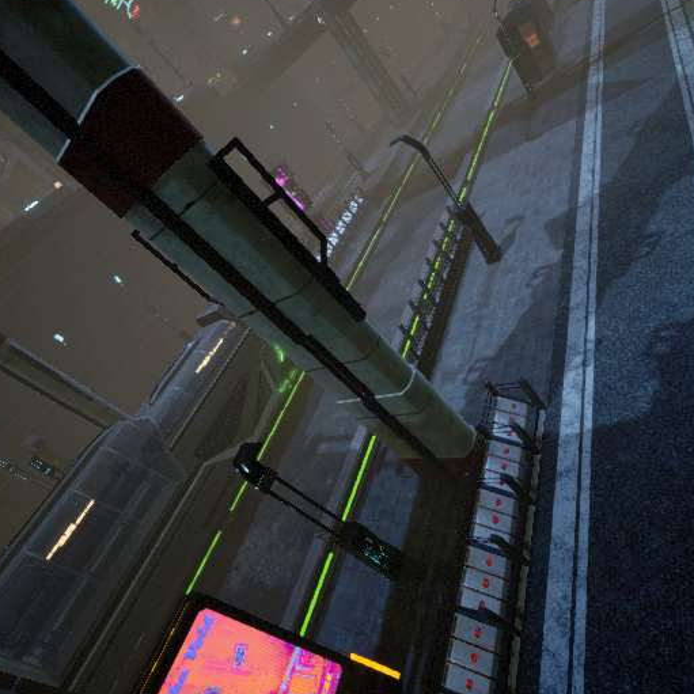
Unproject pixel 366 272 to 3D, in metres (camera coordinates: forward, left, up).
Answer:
(26.01, -1.23, 4.57)

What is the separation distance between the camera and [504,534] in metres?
8.81

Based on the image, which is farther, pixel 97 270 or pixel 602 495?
pixel 97 270

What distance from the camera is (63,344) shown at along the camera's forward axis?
30.2m

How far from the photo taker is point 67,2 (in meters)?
5.28

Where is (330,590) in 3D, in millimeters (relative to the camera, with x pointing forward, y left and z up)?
(12780, 406, -6875)

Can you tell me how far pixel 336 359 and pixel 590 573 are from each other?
6.06 meters

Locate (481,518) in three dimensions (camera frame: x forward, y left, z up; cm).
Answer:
(905, -283, -354)

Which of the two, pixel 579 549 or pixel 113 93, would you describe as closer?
pixel 113 93

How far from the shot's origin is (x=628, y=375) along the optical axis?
9.50 m

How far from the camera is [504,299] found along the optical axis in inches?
555

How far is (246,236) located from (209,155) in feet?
4.02

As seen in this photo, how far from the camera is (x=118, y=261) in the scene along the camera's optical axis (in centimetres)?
3340

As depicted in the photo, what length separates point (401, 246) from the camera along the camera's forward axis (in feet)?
82.3

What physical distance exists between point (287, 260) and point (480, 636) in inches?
292

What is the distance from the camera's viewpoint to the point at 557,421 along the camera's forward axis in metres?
9.99

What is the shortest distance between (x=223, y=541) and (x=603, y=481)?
47.7ft

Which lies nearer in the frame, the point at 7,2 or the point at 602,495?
the point at 7,2

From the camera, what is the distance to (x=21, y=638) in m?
13.1

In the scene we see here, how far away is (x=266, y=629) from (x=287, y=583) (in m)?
7.41

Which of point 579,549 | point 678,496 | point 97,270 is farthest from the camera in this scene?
point 97,270

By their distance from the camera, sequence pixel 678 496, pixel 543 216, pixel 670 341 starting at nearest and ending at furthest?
pixel 678 496 < pixel 670 341 < pixel 543 216

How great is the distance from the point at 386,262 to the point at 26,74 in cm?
2033
